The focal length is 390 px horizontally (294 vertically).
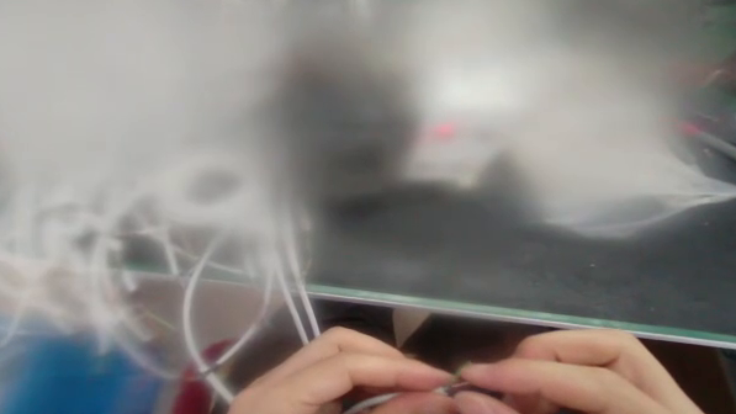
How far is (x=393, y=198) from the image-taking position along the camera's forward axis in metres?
0.336

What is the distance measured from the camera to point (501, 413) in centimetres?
13.9

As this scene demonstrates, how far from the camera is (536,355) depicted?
15.9 cm

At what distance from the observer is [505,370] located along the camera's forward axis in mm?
143

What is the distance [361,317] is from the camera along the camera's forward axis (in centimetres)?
48.2

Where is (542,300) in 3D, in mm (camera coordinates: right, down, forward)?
(135, 97, 306)

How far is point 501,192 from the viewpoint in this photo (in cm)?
34.9

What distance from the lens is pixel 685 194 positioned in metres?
0.370

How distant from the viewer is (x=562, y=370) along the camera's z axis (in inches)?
5.42

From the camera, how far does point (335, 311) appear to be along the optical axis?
475mm

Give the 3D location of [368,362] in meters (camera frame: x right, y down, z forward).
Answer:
(0.000, 0.092, 0.167)

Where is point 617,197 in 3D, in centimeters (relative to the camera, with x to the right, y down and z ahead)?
(22.2, -1.2, 36.1)
